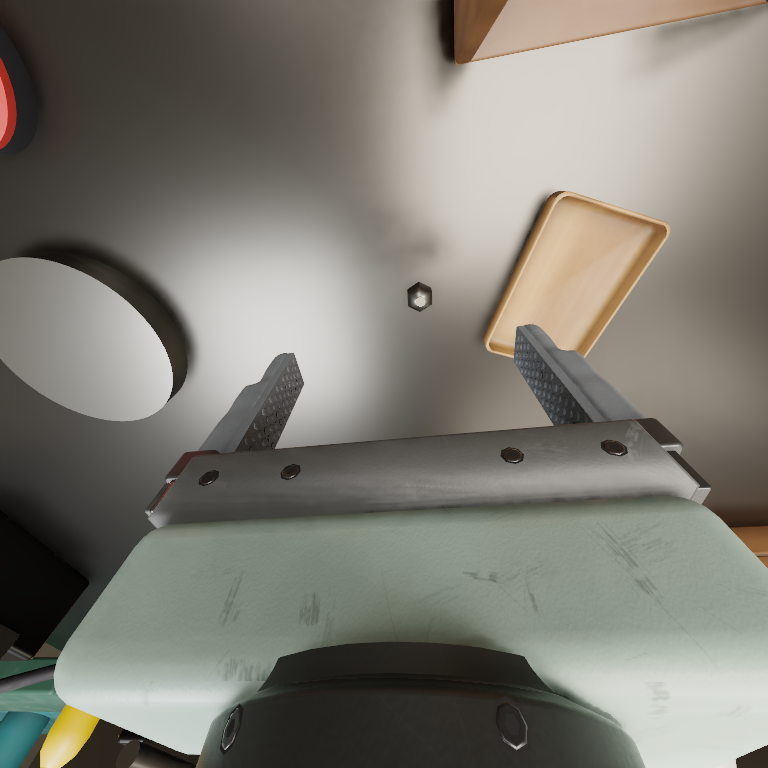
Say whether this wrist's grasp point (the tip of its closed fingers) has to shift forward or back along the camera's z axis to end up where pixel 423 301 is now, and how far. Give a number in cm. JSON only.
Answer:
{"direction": "forward", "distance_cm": 12.2}

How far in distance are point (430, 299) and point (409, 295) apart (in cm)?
2.0

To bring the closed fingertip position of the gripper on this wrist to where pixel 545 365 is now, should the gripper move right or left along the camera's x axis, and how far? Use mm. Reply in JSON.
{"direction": "right", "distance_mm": 52}

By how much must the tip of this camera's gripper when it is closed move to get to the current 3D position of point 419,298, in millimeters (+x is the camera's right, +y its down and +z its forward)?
(22, -63, 121)

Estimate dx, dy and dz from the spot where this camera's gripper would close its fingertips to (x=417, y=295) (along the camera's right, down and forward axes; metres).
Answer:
(0.020, -0.066, 0.122)

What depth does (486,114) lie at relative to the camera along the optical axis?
22.9 centimetres

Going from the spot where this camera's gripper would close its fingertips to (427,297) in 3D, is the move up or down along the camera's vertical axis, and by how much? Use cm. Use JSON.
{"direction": "up", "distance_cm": 6.4}

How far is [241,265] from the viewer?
0.962 ft

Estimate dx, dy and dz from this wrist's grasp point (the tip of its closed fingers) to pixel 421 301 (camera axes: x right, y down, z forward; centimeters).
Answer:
(2.4, -6.1, 12.2)

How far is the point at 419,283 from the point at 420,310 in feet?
0.079

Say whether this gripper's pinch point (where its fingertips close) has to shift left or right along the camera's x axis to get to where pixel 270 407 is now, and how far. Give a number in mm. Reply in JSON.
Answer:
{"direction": "left", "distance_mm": 57}

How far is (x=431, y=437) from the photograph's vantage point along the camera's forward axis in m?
0.077

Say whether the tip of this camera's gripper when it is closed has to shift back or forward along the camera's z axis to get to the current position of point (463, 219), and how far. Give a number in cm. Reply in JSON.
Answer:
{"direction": "forward", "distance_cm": 10.3}

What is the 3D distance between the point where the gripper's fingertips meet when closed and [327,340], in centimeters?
18.5

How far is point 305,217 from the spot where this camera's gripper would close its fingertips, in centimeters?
18.4

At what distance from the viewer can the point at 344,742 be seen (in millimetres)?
31

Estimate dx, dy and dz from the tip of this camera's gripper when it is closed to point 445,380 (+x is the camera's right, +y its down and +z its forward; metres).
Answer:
(0.059, 0.010, 0.190)

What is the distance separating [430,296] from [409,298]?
19 mm

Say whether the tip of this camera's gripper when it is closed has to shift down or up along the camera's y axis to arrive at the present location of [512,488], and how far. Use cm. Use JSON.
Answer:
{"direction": "down", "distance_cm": 3.5}

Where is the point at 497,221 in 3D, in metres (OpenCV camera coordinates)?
(0.096, -0.137, 0.266)
